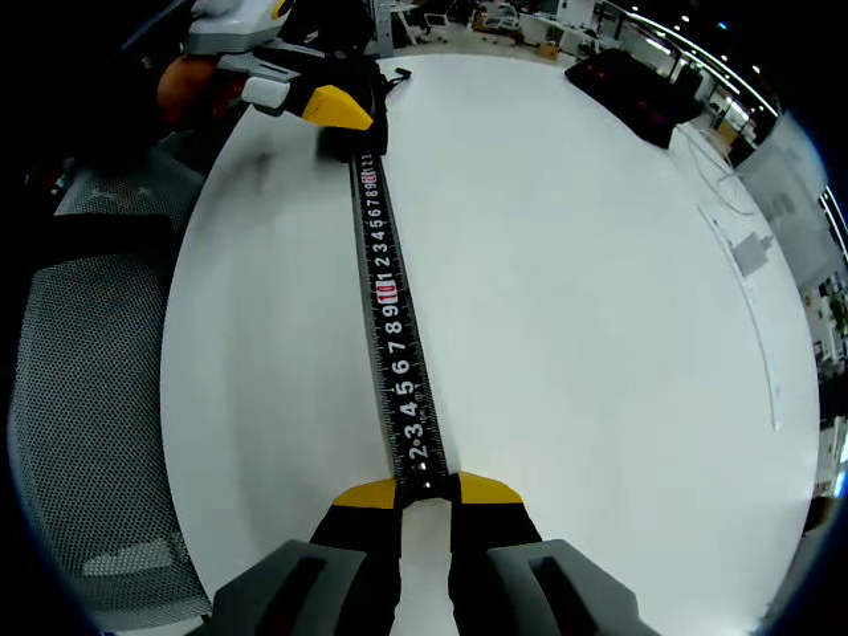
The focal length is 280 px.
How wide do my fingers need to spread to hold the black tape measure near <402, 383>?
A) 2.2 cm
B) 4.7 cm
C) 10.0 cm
A) 2.2 cm
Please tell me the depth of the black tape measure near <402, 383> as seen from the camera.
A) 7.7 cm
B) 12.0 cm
B) 12.0 cm
